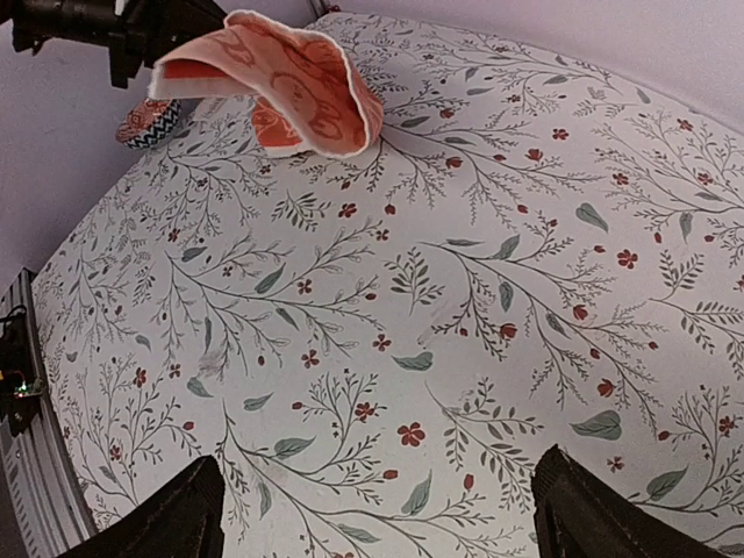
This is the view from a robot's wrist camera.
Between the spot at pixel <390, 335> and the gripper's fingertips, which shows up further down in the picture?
the gripper's fingertips
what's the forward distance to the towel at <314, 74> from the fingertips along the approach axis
0.26 meters
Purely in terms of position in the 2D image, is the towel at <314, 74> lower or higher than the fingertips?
higher
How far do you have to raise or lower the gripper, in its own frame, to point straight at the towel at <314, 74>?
0.11 meters up
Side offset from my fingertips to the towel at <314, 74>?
0.05 meters left
